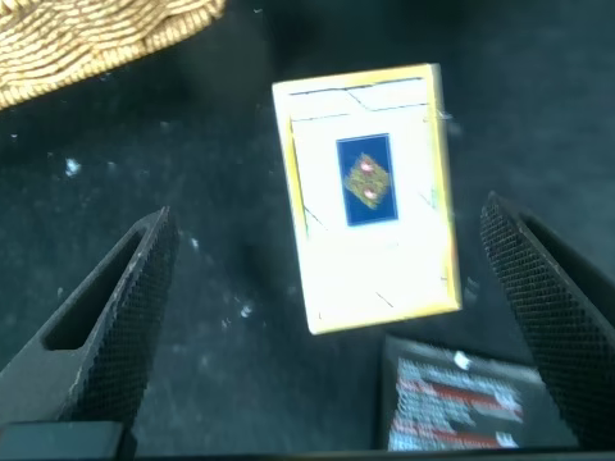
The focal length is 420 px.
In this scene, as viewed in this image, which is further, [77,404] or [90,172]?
[90,172]

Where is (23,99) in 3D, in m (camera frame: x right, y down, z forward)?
(-0.106, -0.049, 0.150)

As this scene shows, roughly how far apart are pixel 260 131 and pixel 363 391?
121 mm

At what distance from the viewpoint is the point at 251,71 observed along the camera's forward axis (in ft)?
0.53

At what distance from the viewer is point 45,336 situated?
0.07 m

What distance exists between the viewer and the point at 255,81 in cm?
16.3

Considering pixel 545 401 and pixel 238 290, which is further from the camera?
pixel 545 401

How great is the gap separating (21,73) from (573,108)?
8.51 inches

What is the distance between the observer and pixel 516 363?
7.57 inches

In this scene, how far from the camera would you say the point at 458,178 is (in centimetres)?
17.8

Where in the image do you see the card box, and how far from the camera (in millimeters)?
(374, 192), 157 millimeters

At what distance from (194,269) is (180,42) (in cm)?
8.9

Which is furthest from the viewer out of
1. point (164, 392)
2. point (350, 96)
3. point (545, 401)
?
point (545, 401)

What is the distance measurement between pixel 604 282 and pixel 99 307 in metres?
0.10

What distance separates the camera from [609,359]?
72 mm

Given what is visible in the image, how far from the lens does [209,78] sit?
0.527 ft

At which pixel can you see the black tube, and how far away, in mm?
(456, 404), 178 mm

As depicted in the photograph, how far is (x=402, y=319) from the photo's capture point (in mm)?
182

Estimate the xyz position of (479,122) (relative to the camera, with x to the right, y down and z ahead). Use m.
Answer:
(0.073, -0.046, 0.176)
